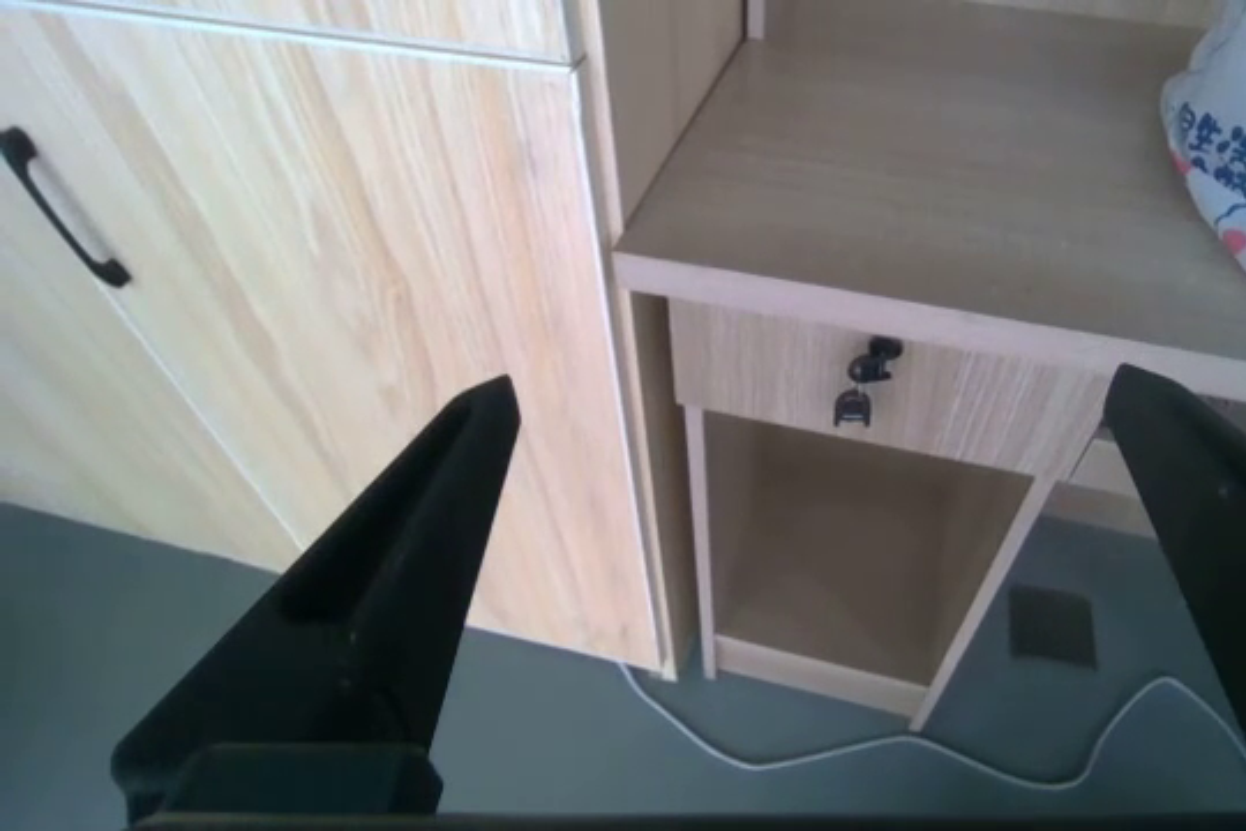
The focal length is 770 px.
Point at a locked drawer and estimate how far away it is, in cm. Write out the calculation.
Location: (997, 412)
Endpoints: (673, 348), (1092, 429)
Size in the image = sqrt((1092 - 673)^2 + (429 - 348)^2) = 427 px
Real size: about 28.6 cm
Depth = focal length * real size / size in the image = 770 * 28.6 / 427 = 51.6 cm
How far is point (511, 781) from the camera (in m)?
0.954
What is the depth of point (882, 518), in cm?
103.2
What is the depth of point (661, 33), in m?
0.471
